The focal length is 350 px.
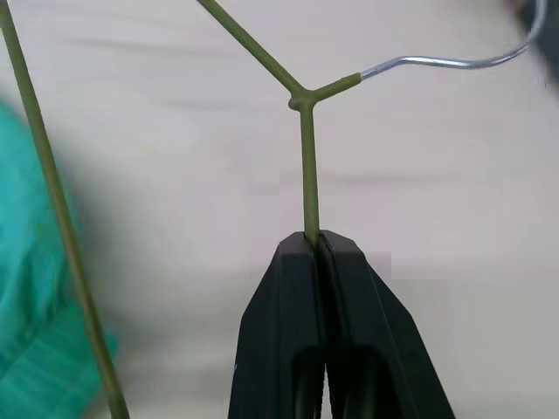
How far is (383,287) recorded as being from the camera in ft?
0.23

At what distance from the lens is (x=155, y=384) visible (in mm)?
131

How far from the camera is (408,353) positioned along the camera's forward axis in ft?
0.20

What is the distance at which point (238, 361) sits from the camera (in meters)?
0.06

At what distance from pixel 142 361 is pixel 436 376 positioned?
114 millimetres

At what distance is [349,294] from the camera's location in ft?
0.22

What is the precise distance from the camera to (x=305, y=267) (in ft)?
0.24

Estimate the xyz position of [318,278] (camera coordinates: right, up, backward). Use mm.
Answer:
(9, -15, -73)

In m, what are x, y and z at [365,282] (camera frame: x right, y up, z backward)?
(0.018, -0.015, -0.070)

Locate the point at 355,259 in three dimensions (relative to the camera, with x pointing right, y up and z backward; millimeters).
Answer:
(17, -11, -75)

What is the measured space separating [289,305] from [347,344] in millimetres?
12

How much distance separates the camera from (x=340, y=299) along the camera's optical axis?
0.07 meters

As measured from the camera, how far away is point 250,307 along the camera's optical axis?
6.9 centimetres

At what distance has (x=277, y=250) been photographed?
3.20 inches
